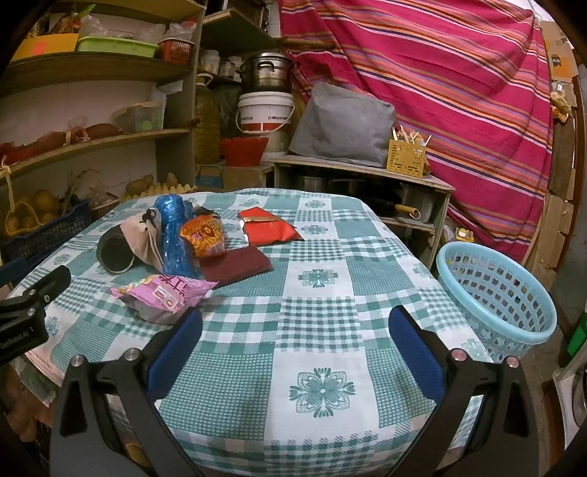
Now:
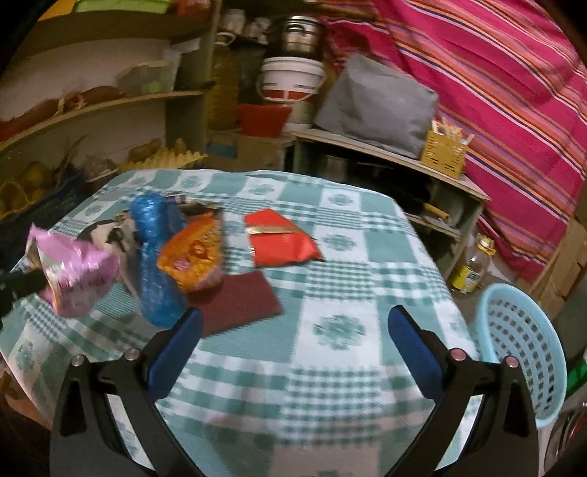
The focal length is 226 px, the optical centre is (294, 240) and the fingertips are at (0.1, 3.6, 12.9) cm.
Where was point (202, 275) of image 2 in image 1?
[211, 245]
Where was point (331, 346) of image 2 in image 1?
[312, 286]
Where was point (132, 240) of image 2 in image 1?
[159, 221]
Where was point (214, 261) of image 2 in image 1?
[219, 238]
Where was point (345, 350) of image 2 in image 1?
[324, 287]
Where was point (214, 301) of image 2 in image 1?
[219, 266]
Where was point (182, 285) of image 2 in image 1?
[197, 249]
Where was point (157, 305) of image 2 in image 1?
[176, 265]
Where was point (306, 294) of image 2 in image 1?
[289, 259]
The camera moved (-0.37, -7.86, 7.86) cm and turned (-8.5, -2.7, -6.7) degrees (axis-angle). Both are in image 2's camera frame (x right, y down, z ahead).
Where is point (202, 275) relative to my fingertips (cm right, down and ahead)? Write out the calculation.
Same point in image 1: (211, 245)
Lens distortion: small
Corrected for the turn = (211, 245) rotated by (8.5, 2.7, 6.7) degrees = (224, 202)
Disparity in y = 202 - 275 = -73 px
Pixels from centre = 202 - 240 = -38 px
Depth = (focal length * move down - pixels from centre * move ahead) / disparity = (226 * (-7.86) - (-38) * 7.86) / (-73) = (-1776.36 - (-298.68)) / (-73) = -1477.68 / (-73) = 20.2 cm
Right of the camera ~ -8.8 cm
Down from the camera ~ 3.4 cm
From the fingertips = (right, down, depth) - fingertips = (-8.8, 3.4, 20.2) - (0.1, 3.6, 12.9) = (-8.9, -0.2, 7.3) cm
Is that point where the fingertips would close? no
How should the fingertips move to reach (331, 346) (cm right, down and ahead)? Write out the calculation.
Same point in image 1: (312, 286)
Lens distortion: too large to triangulate
Estimated depth ~ 18.5 cm
Right of the camera ~ 3.3 cm
Down from the camera ~ 9.5 cm
From the fingertips = (right, down, depth) - fingertips = (3.3, 9.5, 18.5) - (0.1, 3.6, 12.9) = (3.2, 5.9, 5.6) cm
Is that point where the fingertips would close? no
